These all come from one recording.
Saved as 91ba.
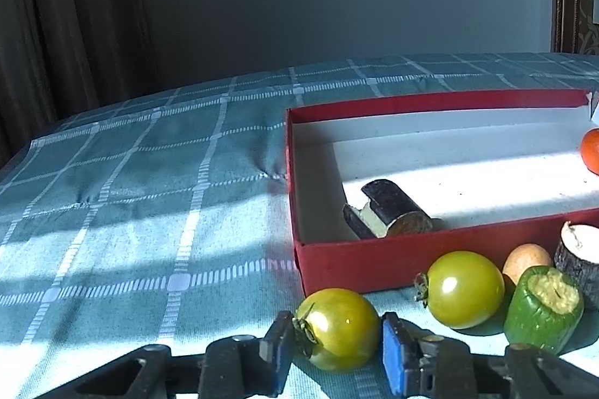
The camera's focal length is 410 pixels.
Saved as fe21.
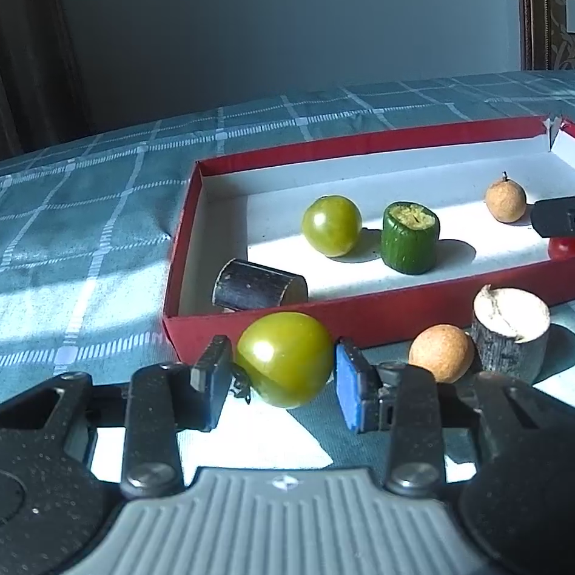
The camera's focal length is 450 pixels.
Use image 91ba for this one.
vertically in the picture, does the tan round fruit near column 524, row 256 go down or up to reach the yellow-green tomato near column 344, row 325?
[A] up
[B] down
B
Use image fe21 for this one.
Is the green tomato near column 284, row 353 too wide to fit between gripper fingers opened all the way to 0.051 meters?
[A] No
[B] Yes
A
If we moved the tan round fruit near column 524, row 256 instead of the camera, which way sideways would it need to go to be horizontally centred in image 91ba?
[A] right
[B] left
B
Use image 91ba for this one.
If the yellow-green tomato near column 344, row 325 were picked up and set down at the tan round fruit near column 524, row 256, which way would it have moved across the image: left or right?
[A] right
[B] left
A
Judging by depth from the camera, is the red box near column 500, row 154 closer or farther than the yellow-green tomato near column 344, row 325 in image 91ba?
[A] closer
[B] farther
B
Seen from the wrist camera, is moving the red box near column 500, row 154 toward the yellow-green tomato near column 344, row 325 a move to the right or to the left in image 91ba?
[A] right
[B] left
B
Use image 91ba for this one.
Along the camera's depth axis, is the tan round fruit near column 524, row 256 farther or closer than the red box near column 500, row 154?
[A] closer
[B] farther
A
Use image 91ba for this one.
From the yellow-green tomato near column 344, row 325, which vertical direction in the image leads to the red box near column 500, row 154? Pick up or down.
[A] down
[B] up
B
